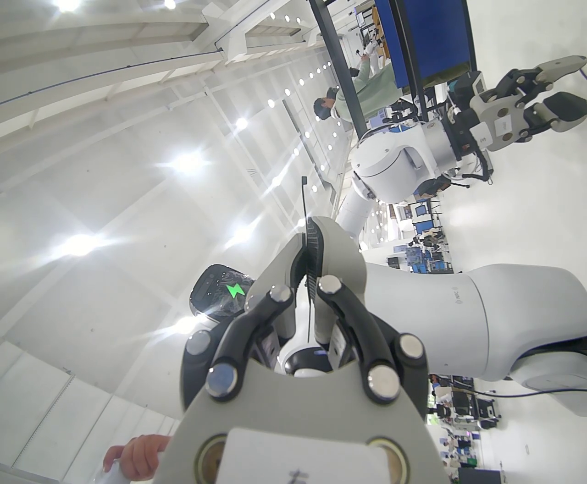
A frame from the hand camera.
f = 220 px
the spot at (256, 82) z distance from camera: 15.7 ft
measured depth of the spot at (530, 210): 5.3 ft
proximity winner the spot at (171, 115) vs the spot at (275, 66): the spot at (171, 115)
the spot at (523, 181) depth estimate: 5.3 ft
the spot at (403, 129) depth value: 1.1 ft
